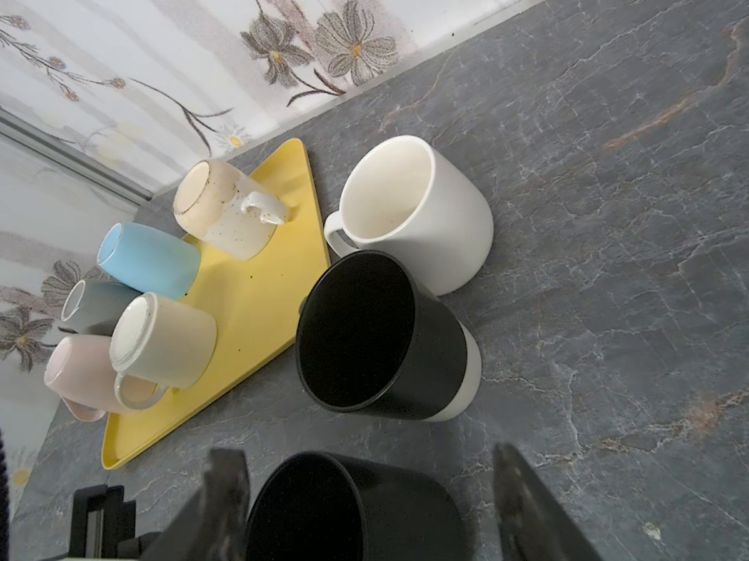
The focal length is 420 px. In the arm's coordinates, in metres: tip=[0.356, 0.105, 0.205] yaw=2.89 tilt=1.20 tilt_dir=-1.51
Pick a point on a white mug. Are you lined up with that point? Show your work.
White mug: at (422, 222)
Spot straight below the gripper: (596, 519)
Error right in the image ≈ -0.036 m
Error up in the image ≈ 0.148 m
Image right, in the arm's axes = (cos(yaw), sin(yaw)) = (cos(2.89), sin(2.89)) = (-0.969, 0.249)
Image up, in the arm's axes = (-sin(yaw), cos(yaw)) = (-0.249, -0.969)
Move = error right * image right + error up * image up = -0.036 * (-0.969, 0.249) + 0.148 * (-0.249, -0.969) = (-0.002, -0.152) m
Goal = tip + move = (0.356, 0.105) + (-0.002, -0.152) = (0.354, -0.047) m
Distance to move = sqrt((-0.002)^2 + (-0.152)^2) = 0.152 m
Lined up (within 0.02 m)? 0.152 >= 0.02, so no
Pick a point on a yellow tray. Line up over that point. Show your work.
Yellow tray: at (251, 295)
Spot straight below the gripper: (596, 519)
Error right in the image ≈ -0.304 m
Error up in the image ≈ 0.217 m
Image right, in the arm's axes = (cos(yaw), sin(yaw)) = (cos(2.89), sin(2.89)) = (-0.969, 0.249)
Image up, in the arm's axes = (-sin(yaw), cos(yaw)) = (-0.249, -0.969)
Move = error right * image right + error up * image up = -0.304 * (-0.969, 0.249) + 0.217 * (-0.249, -0.969) = (0.241, -0.286) m
Goal = tip + move = (0.356, 0.105) + (0.241, -0.286) = (0.597, -0.181) m
Distance to move = sqrt(0.241^2 + (-0.286)^2) = 0.374 m
Lined up before the move (within 0.02 m)? 0.374 >= 0.02, so no
